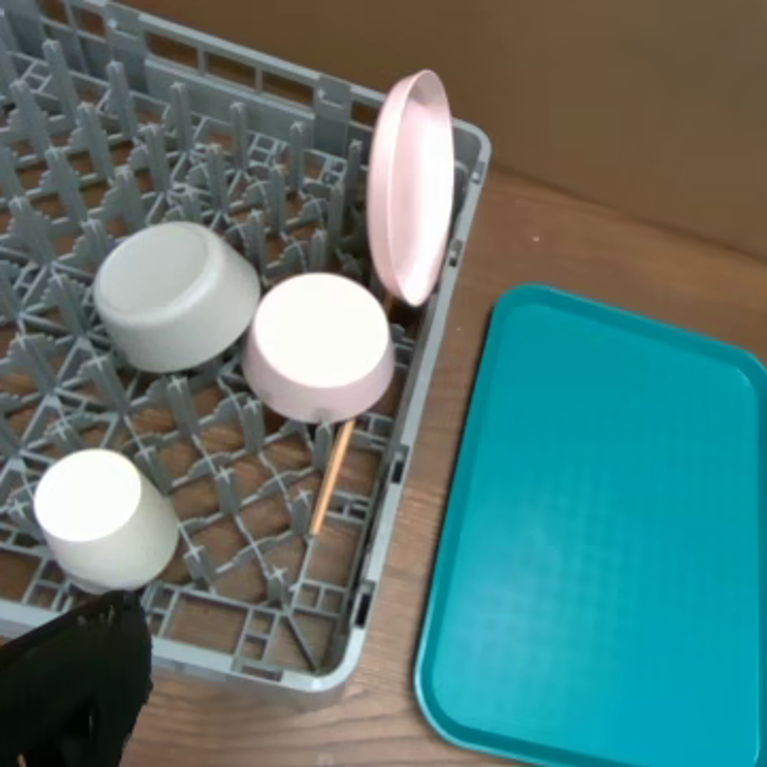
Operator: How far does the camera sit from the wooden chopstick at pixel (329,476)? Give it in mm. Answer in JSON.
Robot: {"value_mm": 527}
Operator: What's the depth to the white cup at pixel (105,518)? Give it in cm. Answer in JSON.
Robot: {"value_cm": 39.3}
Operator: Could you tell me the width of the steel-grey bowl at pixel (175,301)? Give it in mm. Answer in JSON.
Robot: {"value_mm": 106}
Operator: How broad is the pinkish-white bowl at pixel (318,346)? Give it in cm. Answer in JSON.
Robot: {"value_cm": 10.5}
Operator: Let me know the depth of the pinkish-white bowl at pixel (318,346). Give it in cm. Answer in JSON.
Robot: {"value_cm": 50.3}
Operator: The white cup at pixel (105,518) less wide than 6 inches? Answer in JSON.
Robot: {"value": true}
